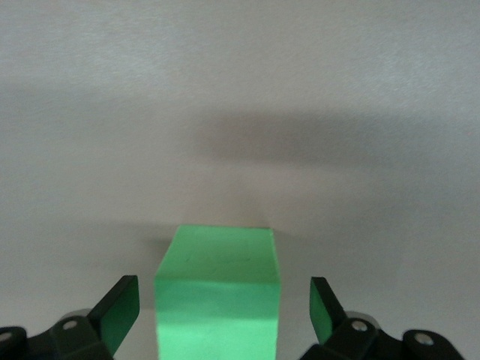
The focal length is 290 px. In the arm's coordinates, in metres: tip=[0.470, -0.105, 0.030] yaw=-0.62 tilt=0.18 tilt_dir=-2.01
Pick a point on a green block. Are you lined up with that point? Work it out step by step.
Green block: pixel (217, 300)
Going straight down, the gripper lands at: (224, 293)
Offset right in the image: about -0.002 m
Offset up in the image: about 0.011 m, ignoring height (the point only appears below the landing spot because of the viewpoint)
Image right, in the arm's axes = (cos(yaw), sin(yaw)) = (cos(-0.62), sin(-0.62)) = (0.814, -0.581)
Image up, in the arm's axes = (-sin(yaw), cos(yaw)) = (0.581, 0.814)
Move = offset right * image right + offset up * image up = -0.002 * (0.814, -0.581) + 0.011 * (0.581, 0.814) = (0.005, 0.010) m
New position = tip + move = (0.470, -0.105) + (0.005, 0.010) = (0.475, -0.095) m
Distance to move = sqrt(0.005^2 + 0.010^2) = 0.011 m
Lined up (within 0.02 m)? 0.011 < 0.02, so yes
